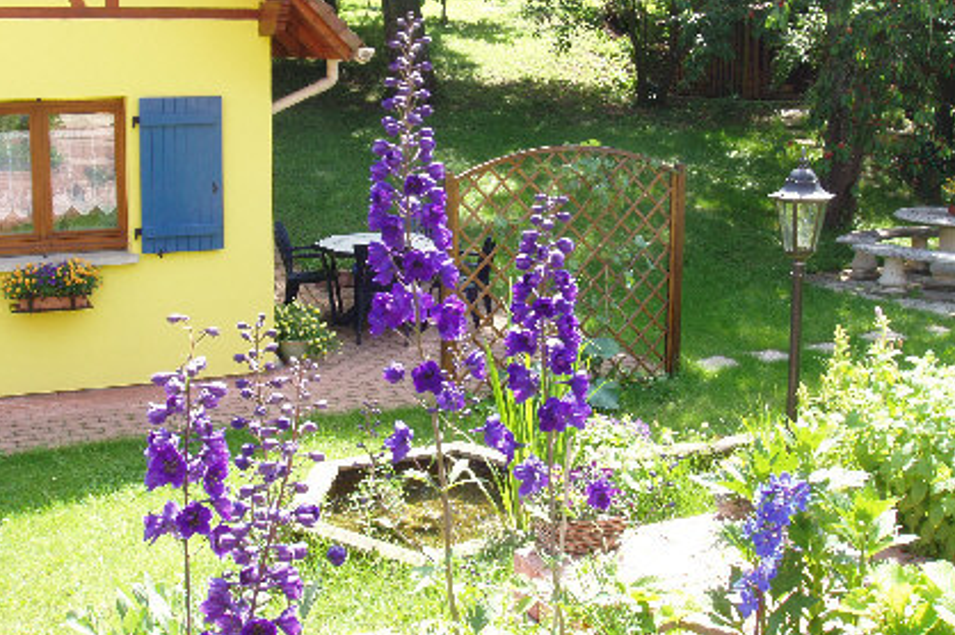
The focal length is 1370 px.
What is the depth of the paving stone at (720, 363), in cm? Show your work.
Edges: (700, 367), (734, 359)
True size: about 27.7 cm
Size in the image = sqrt((734 - 700)^2 + (367 - 359)^2) = 35 px
Distance from the camera = focal length * true size / size in the image = 1370 * 27.7 / 35 = 1084.3 cm
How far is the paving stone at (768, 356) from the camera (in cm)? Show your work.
Edges: (750, 355), (788, 355)
True size: about 30.2 cm
Size in the image = 788 - 750 = 38 px
Distance from the camera = focal length * true size / size in the image = 1370 * 30.2 / 38 = 1088.8 cm
